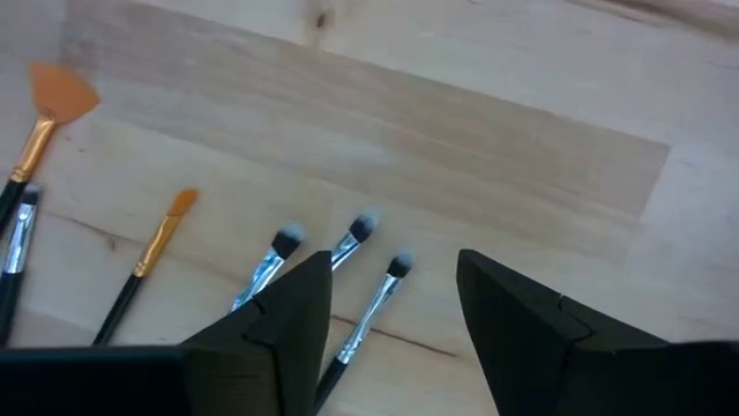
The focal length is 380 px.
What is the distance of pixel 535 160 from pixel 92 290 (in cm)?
18.3

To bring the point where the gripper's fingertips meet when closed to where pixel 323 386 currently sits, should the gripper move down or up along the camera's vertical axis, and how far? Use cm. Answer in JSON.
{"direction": "down", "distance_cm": 5.5}

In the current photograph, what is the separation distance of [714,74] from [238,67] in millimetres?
156

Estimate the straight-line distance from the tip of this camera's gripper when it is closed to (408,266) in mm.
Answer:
30

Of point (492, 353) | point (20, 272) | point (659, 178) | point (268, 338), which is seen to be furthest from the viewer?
point (20, 272)

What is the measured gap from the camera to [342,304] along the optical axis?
145mm

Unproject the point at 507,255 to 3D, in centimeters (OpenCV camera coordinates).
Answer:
(5.1, 1.8, 13.5)

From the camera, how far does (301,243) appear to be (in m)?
0.142

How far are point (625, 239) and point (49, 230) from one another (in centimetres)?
22.3

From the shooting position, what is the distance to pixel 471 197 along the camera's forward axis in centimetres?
13.3

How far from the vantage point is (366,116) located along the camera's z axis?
131 millimetres

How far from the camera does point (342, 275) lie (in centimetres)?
14.3

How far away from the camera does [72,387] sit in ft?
0.110

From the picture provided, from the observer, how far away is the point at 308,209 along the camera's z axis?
0.458 feet

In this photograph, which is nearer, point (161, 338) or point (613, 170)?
point (613, 170)

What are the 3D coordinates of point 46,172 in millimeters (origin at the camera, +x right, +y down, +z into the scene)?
(-128, -13, 148)

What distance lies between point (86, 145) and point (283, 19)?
0.301 feet

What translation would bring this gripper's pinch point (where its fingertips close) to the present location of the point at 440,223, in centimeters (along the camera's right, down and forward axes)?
(1.6, -1.2, 2.7)

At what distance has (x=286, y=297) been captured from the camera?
0.074 metres

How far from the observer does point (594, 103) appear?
123 millimetres

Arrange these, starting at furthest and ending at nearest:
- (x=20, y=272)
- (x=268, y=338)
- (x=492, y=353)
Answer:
(x=20, y=272), (x=492, y=353), (x=268, y=338)

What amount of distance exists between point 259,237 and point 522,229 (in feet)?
0.319

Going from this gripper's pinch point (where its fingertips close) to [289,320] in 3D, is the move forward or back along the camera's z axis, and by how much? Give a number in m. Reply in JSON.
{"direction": "back", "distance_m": 0.044}

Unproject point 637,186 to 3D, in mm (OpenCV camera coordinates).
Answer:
(92, -6, 126)

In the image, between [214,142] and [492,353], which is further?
[214,142]

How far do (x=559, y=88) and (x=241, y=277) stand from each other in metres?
0.134

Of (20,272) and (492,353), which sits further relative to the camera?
(20,272)
